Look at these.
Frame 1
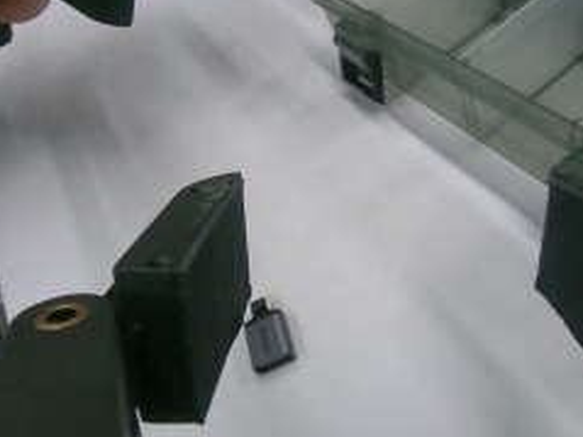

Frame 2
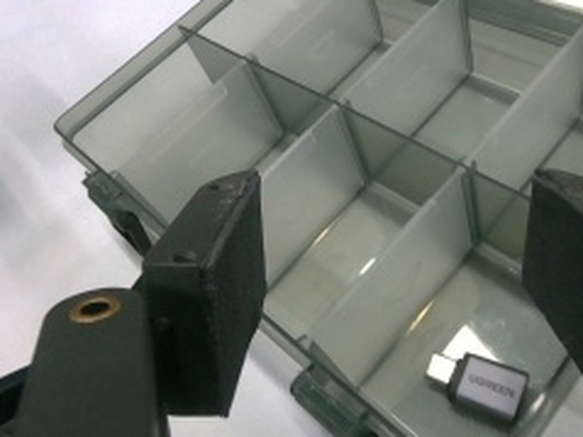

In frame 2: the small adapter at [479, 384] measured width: 14 millimetres.
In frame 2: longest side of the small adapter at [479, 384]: 26 millimetres.
